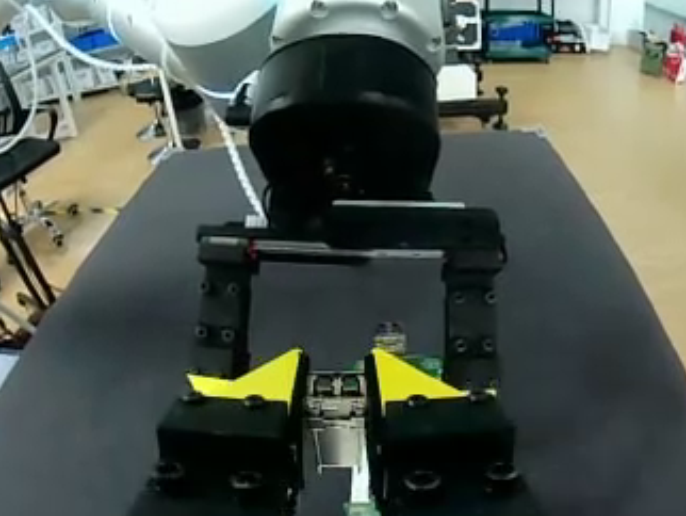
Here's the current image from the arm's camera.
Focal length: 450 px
Work out how far the spot at pixel <243, 165> is from the camera's viewpoint. (Unit: inches)
Approximately 28.0 inches
Report the point-to-point distance between the spot at pixel <156, 256> and the spot at pixel <43, 224>. (Unit: inches)
Approximately 80.8 inches
In this picture, how far from the camera is the spot at pixel <584, 237> in inches?
Approximately 18.9 inches
For the spot at pixel <156, 256> and the spot at pixel <224, 344>, whose distance to the camera is larger?
The spot at pixel <156, 256>
Distance of the spot at pixel <43, 224> from the lens in inches?
Approximately 80.8 inches
The spot at pixel <352, 60> — depth in inches?
Approximately 5.9 inches
